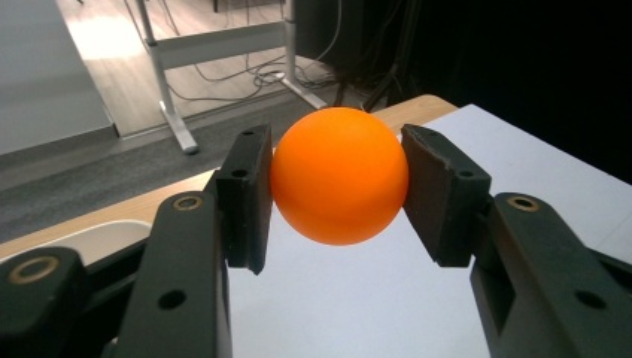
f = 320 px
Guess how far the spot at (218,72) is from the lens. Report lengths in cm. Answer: Around 226.1cm.
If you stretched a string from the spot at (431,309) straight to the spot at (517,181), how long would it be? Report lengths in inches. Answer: Around 10.8in.
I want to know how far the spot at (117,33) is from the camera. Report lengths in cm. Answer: Around 272.9cm.
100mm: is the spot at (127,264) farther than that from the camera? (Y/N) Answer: N.
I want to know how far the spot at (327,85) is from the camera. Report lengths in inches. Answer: Around 86.2in.
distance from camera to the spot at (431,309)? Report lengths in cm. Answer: Around 32.0cm.
